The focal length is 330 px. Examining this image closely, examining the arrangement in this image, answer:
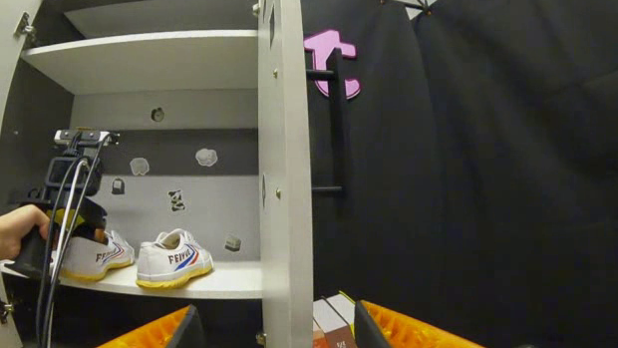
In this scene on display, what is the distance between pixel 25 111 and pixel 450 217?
1.15 metres

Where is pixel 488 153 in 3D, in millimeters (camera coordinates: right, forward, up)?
(518, 811, 60)

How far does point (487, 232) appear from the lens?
785 mm

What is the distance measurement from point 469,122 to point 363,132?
1.112 feet

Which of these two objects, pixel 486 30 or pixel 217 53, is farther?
pixel 486 30

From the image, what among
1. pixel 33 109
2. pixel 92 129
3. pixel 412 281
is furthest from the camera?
pixel 412 281

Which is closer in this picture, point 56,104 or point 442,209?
point 56,104

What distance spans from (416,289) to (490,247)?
10.50 inches

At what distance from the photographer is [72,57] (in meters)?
0.45

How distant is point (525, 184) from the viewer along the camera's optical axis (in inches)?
27.18

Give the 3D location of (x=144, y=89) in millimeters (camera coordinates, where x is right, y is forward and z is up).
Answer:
(-404, 686, 236)

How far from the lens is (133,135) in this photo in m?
0.69

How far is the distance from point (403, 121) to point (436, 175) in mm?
220

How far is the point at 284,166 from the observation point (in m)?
0.19

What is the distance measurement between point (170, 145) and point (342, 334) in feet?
1.94

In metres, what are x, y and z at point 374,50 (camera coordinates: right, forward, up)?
(0.235, 1.013, 0.478)

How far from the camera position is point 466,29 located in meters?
0.87

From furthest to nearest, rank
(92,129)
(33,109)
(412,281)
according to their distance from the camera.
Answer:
(412,281) > (92,129) > (33,109)

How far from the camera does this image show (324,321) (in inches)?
18.99

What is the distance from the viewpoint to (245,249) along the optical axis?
2.341ft

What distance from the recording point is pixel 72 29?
0.55 metres

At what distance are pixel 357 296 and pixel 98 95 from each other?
0.96 metres
